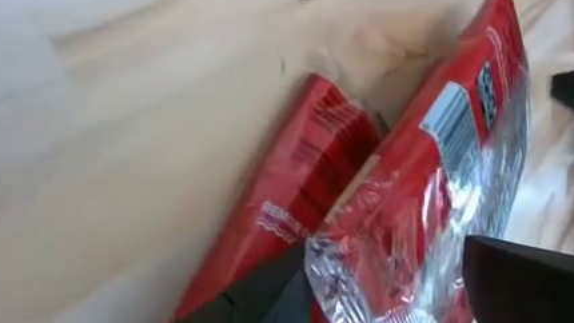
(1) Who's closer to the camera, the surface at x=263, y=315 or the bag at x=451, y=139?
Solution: The surface at x=263, y=315 is the nearer one.
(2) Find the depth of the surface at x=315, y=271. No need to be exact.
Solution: Depth: 105 mm.
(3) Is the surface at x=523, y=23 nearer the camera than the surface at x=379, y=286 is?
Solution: no
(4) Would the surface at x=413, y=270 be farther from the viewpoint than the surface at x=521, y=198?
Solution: no
